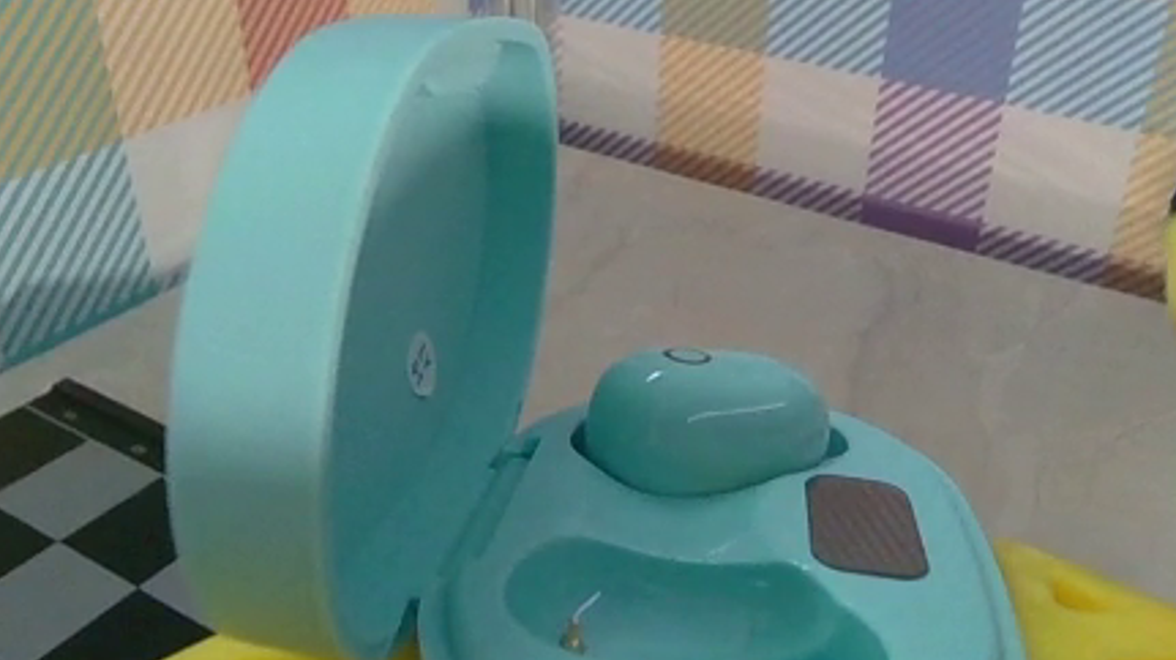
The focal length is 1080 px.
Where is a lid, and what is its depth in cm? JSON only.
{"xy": [394, 426], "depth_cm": 7.4}
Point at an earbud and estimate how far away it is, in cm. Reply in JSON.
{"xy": [686, 421], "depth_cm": 8.4}
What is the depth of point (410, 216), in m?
0.076
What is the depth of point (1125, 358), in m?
0.585
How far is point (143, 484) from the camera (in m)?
0.385
